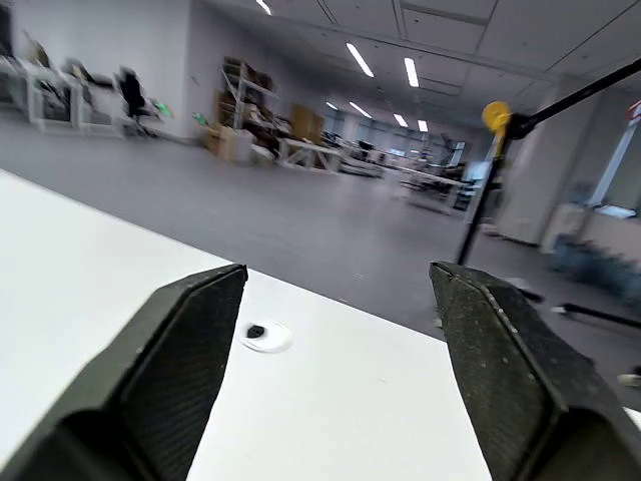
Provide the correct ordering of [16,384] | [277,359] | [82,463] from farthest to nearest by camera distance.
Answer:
[277,359] → [16,384] → [82,463]

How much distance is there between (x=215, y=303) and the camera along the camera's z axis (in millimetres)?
80

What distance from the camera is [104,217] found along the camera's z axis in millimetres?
512

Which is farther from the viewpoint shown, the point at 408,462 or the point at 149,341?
the point at 408,462

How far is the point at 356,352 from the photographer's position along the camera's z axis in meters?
0.362

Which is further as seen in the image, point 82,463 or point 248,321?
point 248,321

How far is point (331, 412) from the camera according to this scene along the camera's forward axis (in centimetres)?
27.6

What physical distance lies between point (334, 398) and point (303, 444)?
5.7 cm

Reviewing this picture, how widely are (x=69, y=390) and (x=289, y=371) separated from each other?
0.907ft

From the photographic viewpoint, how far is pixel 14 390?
218 mm

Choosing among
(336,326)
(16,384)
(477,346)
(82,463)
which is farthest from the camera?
(336,326)

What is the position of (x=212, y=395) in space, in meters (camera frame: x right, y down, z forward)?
(-0.031, 0.037, 0.079)

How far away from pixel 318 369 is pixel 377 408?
69 millimetres

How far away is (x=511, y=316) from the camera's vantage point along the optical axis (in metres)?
0.063

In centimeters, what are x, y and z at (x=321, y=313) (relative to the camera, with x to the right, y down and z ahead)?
(-1.7, 8.2, 42.2)

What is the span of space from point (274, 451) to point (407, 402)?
0.474ft

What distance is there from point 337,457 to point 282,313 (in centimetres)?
19.2

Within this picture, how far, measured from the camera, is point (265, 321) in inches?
14.65

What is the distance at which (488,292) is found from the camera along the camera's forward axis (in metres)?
0.069

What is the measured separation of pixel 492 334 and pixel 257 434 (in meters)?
0.234

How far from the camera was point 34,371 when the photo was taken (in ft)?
0.775

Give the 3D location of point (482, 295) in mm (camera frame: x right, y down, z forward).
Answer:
(34, 9, 69)

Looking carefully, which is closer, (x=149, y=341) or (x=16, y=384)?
(x=149, y=341)
